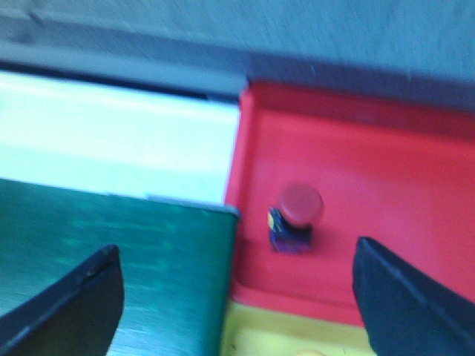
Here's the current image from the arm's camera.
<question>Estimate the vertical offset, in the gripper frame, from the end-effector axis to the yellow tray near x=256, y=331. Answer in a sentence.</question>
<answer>To bring the jaws onto the yellow tray near x=256, y=331 vertically in the wrist view, the gripper should travel 173 millimetres down.</answer>
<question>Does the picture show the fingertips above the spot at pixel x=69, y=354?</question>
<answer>Yes.</answer>
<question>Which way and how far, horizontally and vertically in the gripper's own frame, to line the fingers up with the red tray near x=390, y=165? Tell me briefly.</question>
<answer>Move the gripper 172 millimetres right and 72 millimetres down.</answer>
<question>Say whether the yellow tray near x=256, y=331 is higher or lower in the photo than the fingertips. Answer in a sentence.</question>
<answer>The yellow tray near x=256, y=331 is lower in the photo.</answer>
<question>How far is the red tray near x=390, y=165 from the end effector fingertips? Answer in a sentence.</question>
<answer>Distance from the claw tips to the red tray near x=390, y=165 is estimated at 354 millimetres.</answer>
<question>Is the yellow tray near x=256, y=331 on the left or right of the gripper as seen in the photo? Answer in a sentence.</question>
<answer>Relative to the end effector, the yellow tray near x=256, y=331 falls on the right.</answer>
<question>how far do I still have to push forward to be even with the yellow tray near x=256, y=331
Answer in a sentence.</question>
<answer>The forward offset of the yellow tray near x=256, y=331 from the gripper's fingertips along the approach axis is 151 millimetres.</answer>
